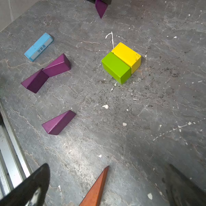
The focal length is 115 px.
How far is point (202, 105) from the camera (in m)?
0.208
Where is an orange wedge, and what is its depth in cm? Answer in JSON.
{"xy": [95, 191], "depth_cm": 17.1}
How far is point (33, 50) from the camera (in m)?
0.321
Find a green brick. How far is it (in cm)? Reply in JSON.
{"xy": [116, 66], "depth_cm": 23.4}
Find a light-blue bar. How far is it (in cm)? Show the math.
Pixel: (39, 47)
Opposite edges: (28, 58), (50, 35)
Span in the image = √((50 - 28)² + (58 - 35)²) = 32 px
True span ≈ 8.6 cm
Depth = focal length × true span / span in the image = 115 × 8.6 / 32 = 30.9 cm
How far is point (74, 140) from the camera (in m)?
0.233
